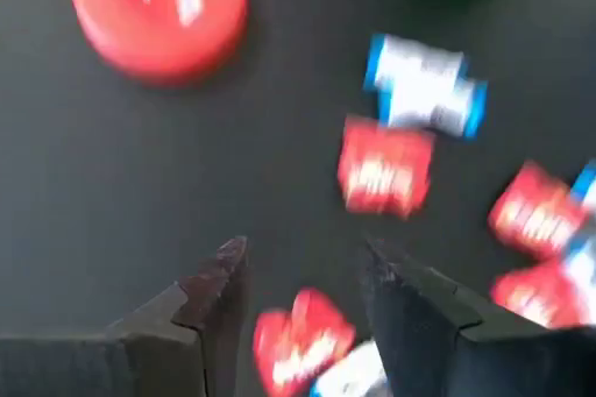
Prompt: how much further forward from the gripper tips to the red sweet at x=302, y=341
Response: 151mm.

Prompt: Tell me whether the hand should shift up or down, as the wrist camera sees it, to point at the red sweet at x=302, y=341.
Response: Down.

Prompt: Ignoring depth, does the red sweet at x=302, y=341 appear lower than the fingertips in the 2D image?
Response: Yes.

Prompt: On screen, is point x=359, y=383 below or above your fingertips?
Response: Below.

